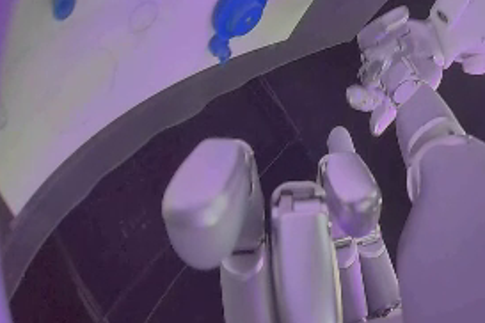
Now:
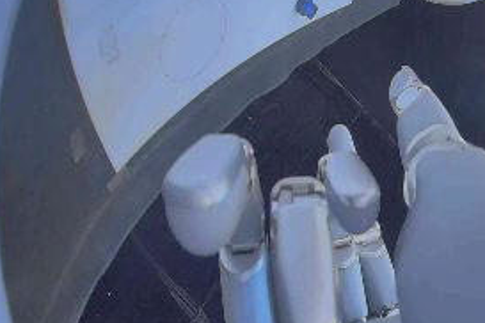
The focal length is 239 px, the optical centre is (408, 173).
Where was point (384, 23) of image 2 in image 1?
[334, 54]
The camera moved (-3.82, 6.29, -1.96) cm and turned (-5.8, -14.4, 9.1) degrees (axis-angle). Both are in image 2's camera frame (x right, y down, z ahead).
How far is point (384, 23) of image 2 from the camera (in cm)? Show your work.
Match in image 1: (334, 54)
Lens distortion: too large to triangulate
Depth by eye ~ 96.6 cm
